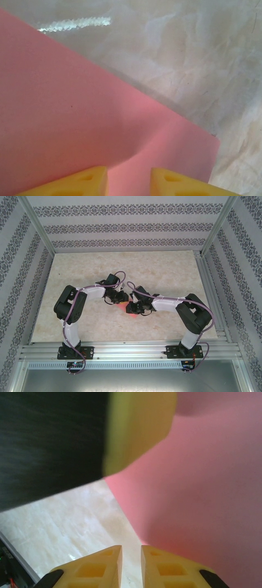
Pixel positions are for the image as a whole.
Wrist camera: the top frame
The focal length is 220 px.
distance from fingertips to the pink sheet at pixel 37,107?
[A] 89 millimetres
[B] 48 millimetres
[B] 48 millimetres
